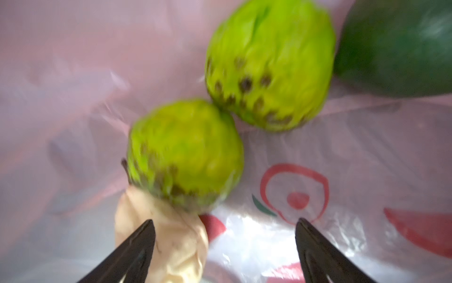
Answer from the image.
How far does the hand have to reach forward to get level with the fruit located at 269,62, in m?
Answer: 0.014 m
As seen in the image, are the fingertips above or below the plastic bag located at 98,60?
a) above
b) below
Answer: b)
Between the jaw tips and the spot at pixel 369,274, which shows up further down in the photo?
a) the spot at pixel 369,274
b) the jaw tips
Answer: a)
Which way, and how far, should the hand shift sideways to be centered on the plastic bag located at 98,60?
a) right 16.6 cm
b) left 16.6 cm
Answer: b)
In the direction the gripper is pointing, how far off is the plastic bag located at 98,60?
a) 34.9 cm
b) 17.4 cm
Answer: b)
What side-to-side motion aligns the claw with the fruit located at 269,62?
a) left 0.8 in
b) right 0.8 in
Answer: b)
